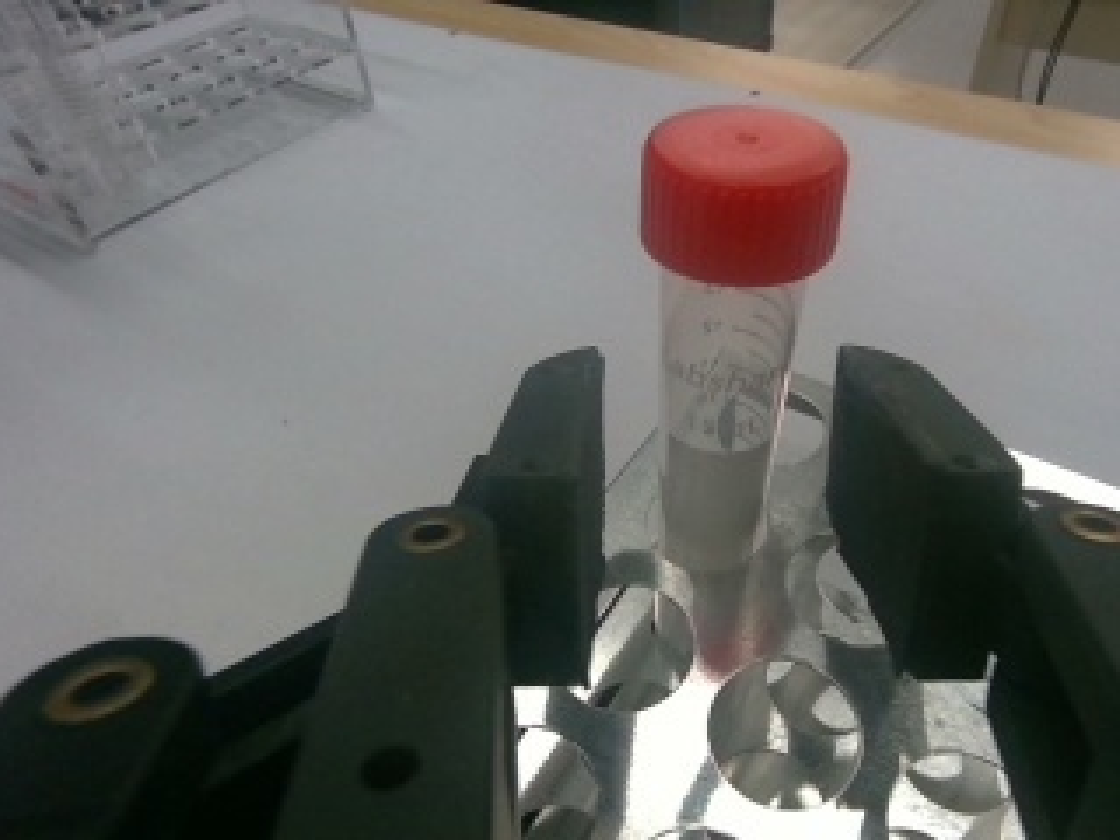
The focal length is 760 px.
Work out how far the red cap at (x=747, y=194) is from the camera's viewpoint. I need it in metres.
about 0.07m
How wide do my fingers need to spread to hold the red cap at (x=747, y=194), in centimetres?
about 2cm
